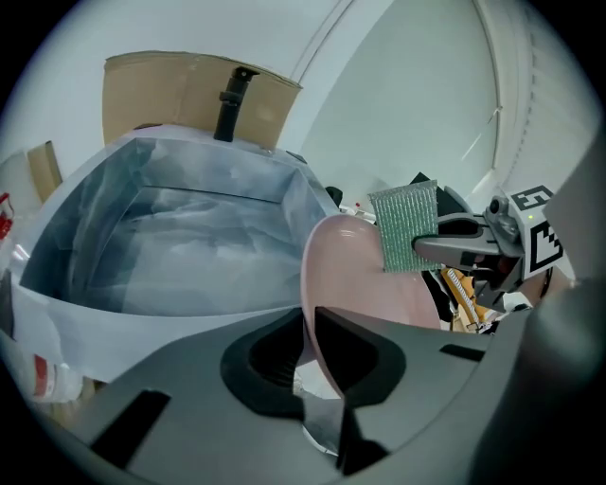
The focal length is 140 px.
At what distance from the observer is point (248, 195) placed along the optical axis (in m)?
0.376

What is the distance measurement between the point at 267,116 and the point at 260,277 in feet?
1.426

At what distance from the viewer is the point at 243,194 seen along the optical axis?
36.9cm

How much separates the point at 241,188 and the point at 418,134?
1.217 metres

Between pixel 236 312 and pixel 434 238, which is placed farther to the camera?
pixel 236 312

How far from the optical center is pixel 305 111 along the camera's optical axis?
35.9cm

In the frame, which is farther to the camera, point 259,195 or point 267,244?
point 259,195

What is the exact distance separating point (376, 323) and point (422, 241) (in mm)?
132

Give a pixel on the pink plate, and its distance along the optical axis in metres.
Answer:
(349, 274), 0.161 metres

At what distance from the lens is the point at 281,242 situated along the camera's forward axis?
33.2cm

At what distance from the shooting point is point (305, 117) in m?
0.376

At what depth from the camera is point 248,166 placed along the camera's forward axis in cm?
31.3

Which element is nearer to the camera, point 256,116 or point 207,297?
point 207,297

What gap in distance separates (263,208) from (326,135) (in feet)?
1.895

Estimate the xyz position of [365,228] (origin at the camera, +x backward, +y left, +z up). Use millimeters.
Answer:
(-192, -85, 15)

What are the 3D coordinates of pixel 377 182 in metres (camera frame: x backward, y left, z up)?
(-1.019, -0.567, 0.450)

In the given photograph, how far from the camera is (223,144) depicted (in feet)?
0.875

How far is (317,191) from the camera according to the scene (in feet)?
0.991
